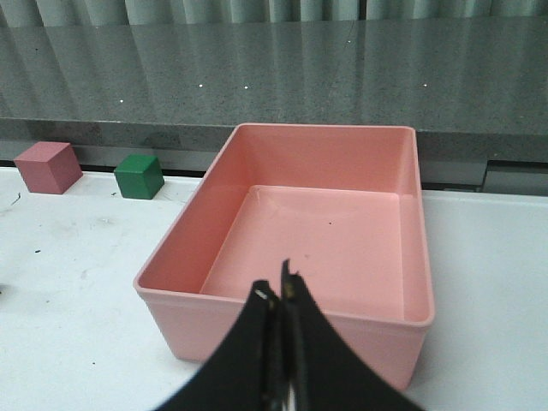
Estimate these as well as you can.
Input: If you measured from the camera, how much farther would the surface at [60, 170] be than the surface at [333, 266]?
Output: 6.9 inches
Input: If you measured from the camera, how much farther would the surface at [147, 179] be than the surface at [69, 370]?
Output: 8.5 inches
Input: If you measured from the camera, how much farther would the surface at [89, 378] be than the surface at [302, 397]?
Output: 13.1 inches
Input: How far off is the surface at [137, 356] from whoever took this picture?
Output: 16.2 inches
Input: Work out how far the surface at [89, 378] is from the surface at [69, 370].
Output: 1.0 inches
Input: Distance from the surface at [147, 179] to the surface at [333, 266]?
Output: 12.1 inches
